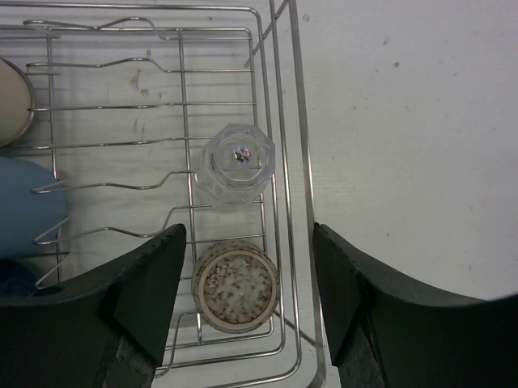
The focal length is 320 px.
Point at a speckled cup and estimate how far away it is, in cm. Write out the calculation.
Pixel: (236, 291)
Endpoints: (235, 240), (235, 333)
Span in pixels = 333 - 240 = 93 px
True span ≈ 6.7 cm
Depth = focal length × true span / span in pixels = 320 × 6.7 / 93 = 23.1 cm
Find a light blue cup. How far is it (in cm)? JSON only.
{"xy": [27, 213], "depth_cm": 20.6}
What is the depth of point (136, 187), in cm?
28.8
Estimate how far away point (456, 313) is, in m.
0.05
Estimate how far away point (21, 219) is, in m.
0.20
